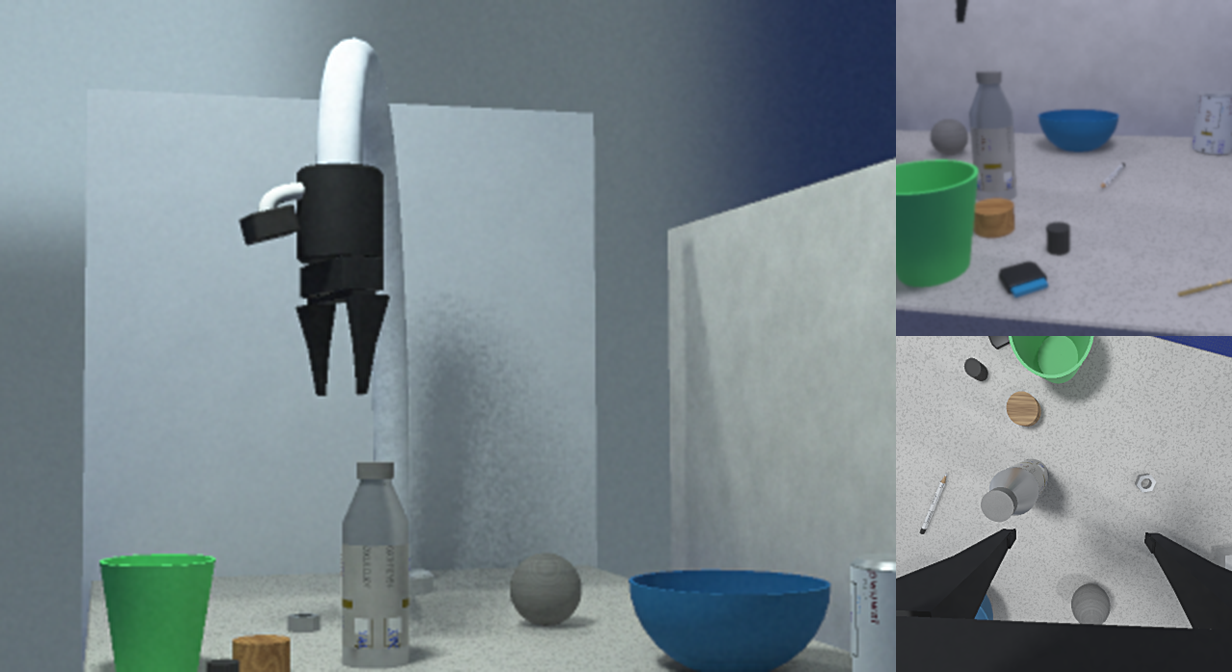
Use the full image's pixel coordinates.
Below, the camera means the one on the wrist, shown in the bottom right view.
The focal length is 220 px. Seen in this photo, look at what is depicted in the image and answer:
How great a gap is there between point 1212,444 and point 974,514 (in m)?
0.394

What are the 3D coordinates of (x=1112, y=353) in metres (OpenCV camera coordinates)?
(0.067, -0.207, 0.287)

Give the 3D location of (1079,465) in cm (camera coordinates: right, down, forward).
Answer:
(2.4, -6.1, 33.6)

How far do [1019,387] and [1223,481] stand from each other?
34.2 centimetres

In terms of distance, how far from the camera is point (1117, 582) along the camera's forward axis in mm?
396

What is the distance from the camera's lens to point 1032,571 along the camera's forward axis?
400mm

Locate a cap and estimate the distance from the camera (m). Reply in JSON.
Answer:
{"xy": [976, 369], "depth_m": 0.282}

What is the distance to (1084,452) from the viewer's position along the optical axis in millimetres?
330

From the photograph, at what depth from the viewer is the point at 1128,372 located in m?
0.293

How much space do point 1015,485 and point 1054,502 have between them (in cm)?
14.6

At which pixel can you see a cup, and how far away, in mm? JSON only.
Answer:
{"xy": [1051, 342], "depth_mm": 285}

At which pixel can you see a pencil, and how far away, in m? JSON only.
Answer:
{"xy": [933, 505], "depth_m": 0.363}

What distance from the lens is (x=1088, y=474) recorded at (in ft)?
1.114

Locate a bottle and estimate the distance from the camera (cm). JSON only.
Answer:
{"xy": [1017, 486], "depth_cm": 21.6}

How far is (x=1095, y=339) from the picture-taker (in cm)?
28.4

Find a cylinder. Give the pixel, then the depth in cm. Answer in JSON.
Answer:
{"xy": [1023, 409], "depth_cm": 29.2}

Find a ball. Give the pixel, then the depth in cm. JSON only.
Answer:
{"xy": [1091, 605], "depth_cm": 34.3}

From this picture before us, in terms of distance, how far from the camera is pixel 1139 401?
30.3 centimetres

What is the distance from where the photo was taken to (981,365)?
0.928 ft
